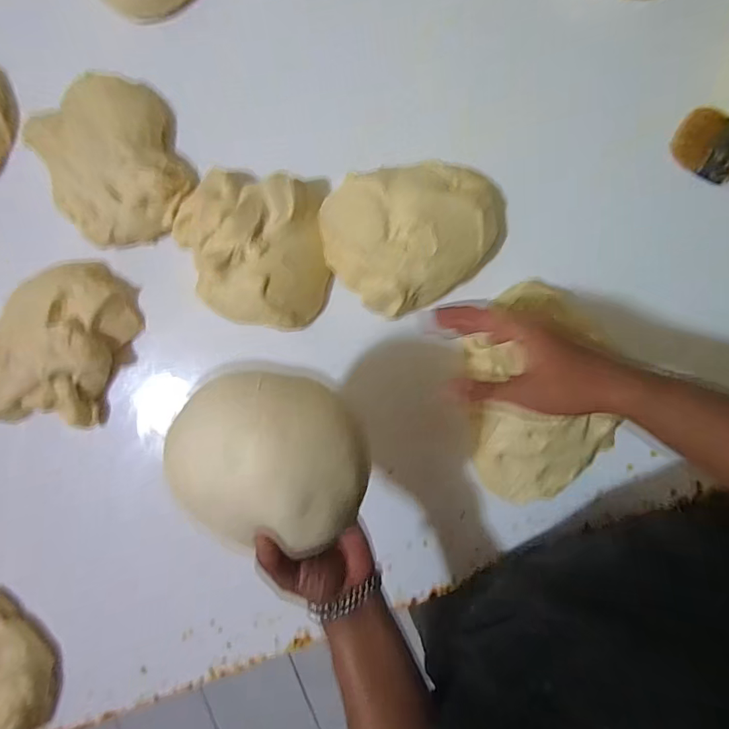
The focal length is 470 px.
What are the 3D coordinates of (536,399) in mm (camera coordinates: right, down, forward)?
(134, 28, 381)

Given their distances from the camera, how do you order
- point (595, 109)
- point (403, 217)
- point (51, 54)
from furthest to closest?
point (51, 54)
point (595, 109)
point (403, 217)

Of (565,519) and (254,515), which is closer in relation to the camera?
(254,515)

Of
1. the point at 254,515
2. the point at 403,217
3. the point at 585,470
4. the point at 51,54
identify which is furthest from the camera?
the point at 51,54

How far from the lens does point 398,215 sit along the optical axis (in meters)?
0.539

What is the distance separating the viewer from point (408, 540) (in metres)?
0.614

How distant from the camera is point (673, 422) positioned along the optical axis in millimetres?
346

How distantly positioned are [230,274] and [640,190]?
0.574 m

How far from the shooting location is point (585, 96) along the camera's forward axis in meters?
0.665

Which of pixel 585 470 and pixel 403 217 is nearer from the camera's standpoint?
pixel 403 217

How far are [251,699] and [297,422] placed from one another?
6.089ft

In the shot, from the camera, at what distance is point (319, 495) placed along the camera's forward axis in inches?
13.87

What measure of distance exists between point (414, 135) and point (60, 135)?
52.2 centimetres

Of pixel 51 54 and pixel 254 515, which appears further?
pixel 51 54

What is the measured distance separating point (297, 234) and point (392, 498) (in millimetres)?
353

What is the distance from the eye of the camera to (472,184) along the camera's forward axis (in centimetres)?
55.8

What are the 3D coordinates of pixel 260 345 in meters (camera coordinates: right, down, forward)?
(-0.156, -0.027, 0.697)

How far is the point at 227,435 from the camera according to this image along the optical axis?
336mm

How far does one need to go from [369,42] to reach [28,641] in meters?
1.008

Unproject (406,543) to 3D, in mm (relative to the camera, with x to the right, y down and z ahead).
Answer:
(52, 230, 615)

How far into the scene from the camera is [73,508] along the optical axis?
0.682m

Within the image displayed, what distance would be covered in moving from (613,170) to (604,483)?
1.429 feet

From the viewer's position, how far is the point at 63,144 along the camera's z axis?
0.572 meters
